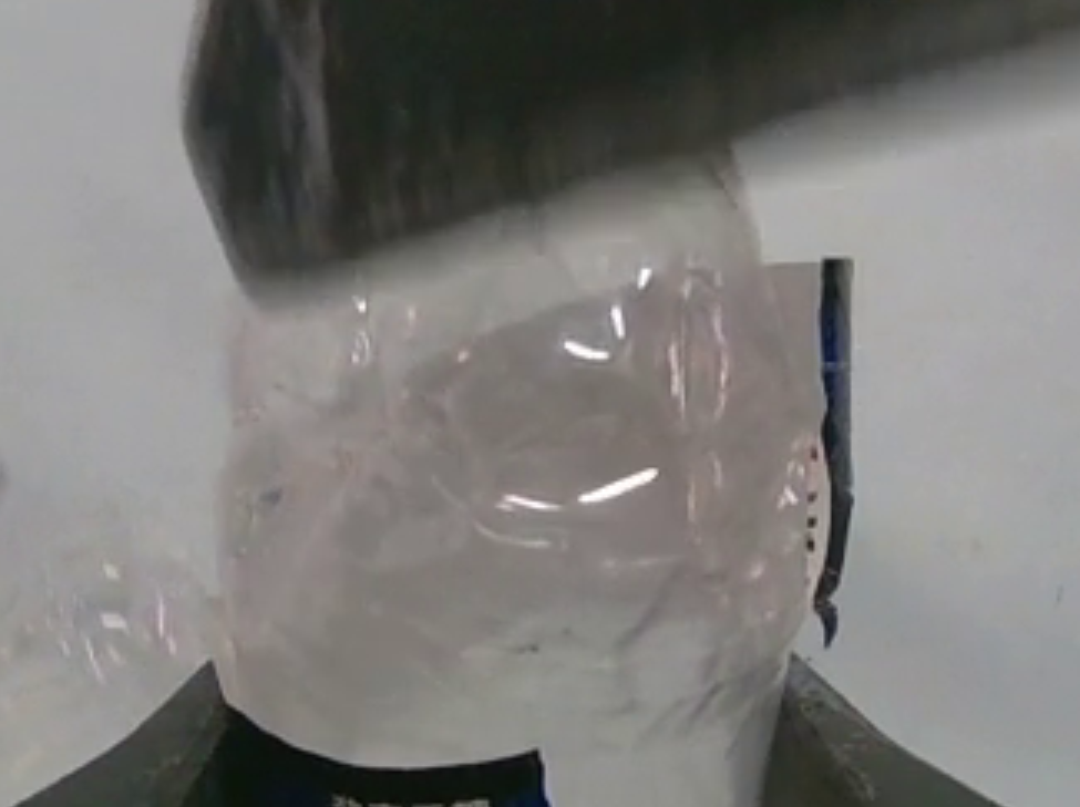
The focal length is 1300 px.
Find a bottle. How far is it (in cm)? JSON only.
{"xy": [530, 476], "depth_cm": 9.8}
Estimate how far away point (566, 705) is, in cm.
10.5
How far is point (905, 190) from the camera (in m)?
0.323
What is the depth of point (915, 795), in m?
0.100
